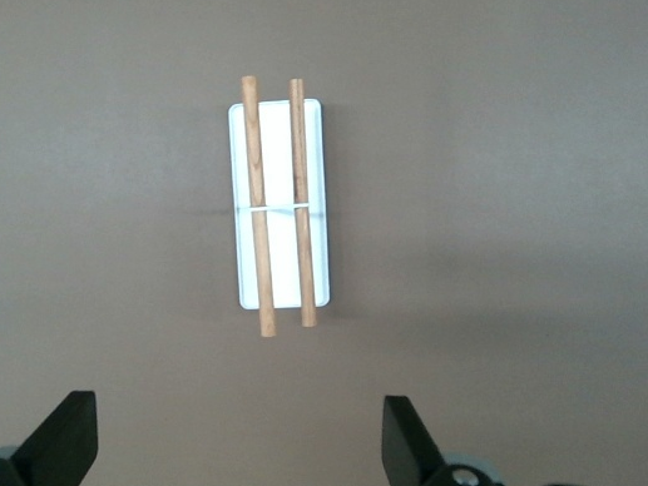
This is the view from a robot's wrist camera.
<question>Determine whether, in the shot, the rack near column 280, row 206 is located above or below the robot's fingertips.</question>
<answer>above</answer>
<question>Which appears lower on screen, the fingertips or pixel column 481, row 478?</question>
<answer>pixel column 481, row 478</answer>
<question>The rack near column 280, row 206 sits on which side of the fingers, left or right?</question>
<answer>right</answer>
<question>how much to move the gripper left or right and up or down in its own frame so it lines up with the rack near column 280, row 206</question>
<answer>right by 0.019 m, up by 0.067 m</answer>
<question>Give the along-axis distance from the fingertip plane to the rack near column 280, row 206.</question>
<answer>0.330 m</answer>
